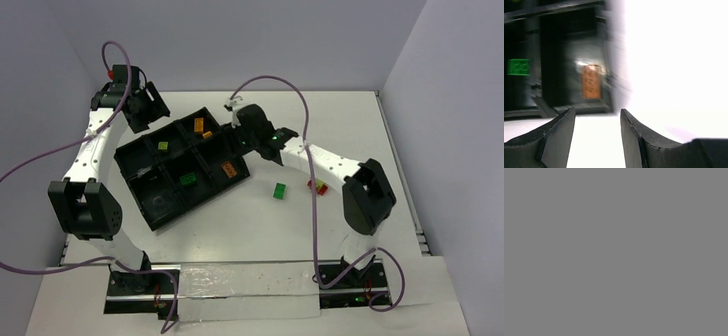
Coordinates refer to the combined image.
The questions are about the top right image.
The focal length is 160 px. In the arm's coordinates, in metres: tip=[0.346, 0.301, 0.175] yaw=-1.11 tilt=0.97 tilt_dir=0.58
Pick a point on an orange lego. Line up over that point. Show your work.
Orange lego: at (591, 81)
Spot straight below the gripper: (612, 109)
Gap right in the image ≈ -0.046 m
Gap up in the image ≈ 0.052 m
Image right, in the arm's axes = (cos(yaw), sin(yaw)) = (cos(-1.11), sin(-1.11)) = (0.445, -0.896)
Image up, in the arm's axes = (-sin(yaw), cos(yaw)) = (0.896, 0.445)
Move = gap right · image right + gap up · image up = -0.046 · (0.445, -0.896) + 0.052 · (0.896, 0.445) = (0.026, 0.064) m
Goal = tip + move = (0.346, 0.301) + (0.026, 0.064) = (0.372, 0.365) m
Length of the move = √(0.026² + 0.064²) = 0.069 m
Lined up before the move (within 0.02 m)? 0.069 ≥ 0.02, so no
